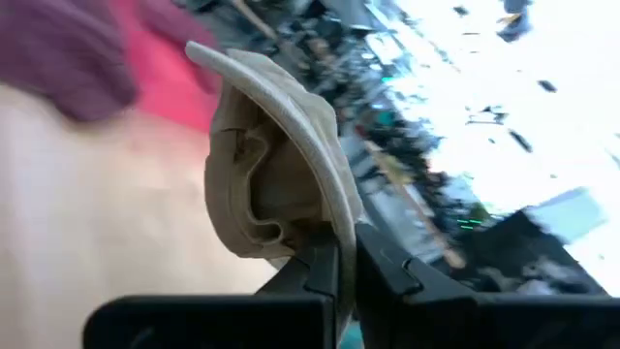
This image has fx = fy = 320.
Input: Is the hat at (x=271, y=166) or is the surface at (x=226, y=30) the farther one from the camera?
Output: the surface at (x=226, y=30)
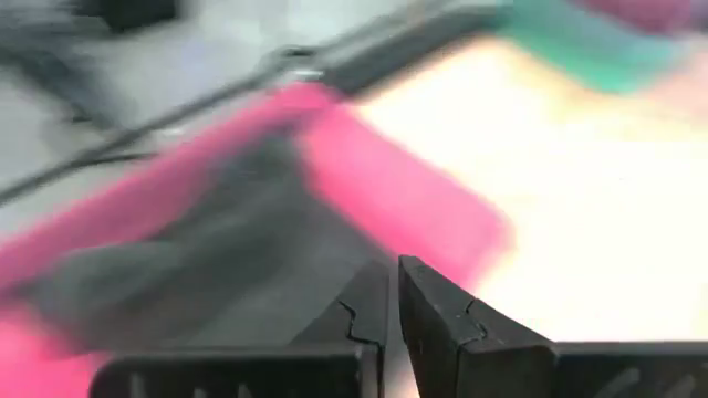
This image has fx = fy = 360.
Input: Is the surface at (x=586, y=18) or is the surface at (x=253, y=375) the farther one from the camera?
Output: the surface at (x=586, y=18)
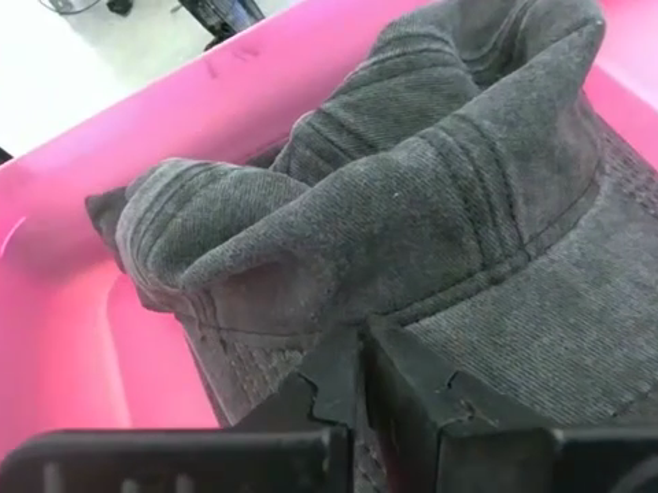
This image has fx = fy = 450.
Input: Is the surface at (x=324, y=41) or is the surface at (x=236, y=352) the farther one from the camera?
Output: the surface at (x=324, y=41)
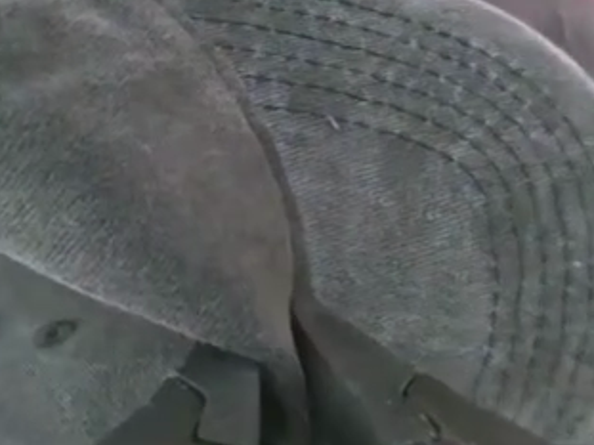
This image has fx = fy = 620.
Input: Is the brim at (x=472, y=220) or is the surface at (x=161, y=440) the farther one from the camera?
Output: the brim at (x=472, y=220)
